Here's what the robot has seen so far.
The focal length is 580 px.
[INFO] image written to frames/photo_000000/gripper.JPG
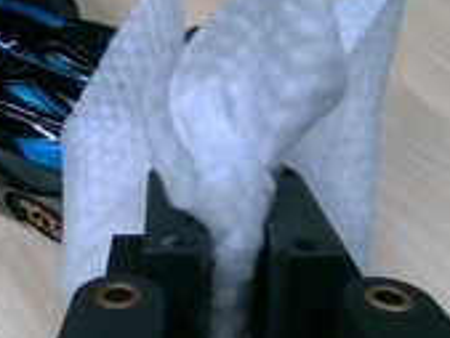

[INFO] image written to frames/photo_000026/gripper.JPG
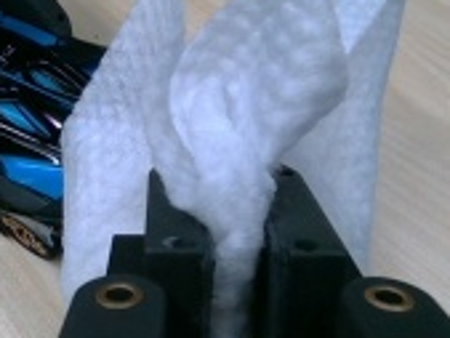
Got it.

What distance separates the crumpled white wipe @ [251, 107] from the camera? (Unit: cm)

Depth: 9.3 cm.

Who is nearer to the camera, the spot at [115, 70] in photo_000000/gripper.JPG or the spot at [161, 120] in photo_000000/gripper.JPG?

The nearer one is the spot at [161, 120] in photo_000000/gripper.JPG.

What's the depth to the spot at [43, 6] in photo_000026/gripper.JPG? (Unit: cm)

Roughly 19.1 cm from the viewpoint.

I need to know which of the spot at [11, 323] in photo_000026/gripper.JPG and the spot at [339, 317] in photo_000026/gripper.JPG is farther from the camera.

The spot at [11, 323] in photo_000026/gripper.JPG lies farther out.

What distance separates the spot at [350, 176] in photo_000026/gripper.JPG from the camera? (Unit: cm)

The camera is 12.4 cm from the spot at [350, 176] in photo_000026/gripper.JPG.

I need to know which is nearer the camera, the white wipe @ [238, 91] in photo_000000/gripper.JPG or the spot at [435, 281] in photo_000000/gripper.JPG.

The white wipe @ [238, 91] in photo_000000/gripper.JPG, I think.

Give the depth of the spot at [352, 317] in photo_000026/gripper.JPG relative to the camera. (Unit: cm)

The depth is 6.7 cm.

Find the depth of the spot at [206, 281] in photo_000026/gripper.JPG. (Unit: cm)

The camera is 7.8 cm from the spot at [206, 281] in photo_000026/gripper.JPG.

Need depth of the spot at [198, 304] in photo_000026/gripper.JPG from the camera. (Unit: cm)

The spot at [198, 304] in photo_000026/gripper.JPG sits about 7.7 cm away.

